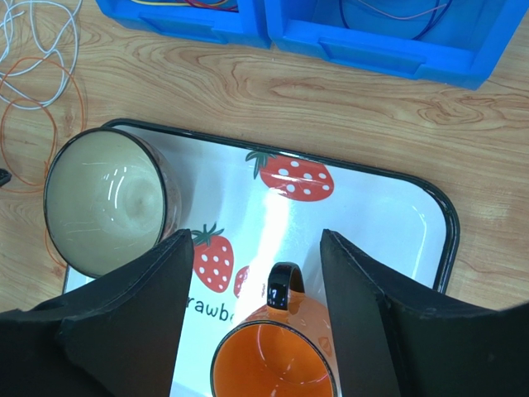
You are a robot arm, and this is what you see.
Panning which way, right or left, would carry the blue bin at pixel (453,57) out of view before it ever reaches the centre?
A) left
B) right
A)
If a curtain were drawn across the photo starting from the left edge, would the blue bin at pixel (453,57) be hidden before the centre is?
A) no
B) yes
A)
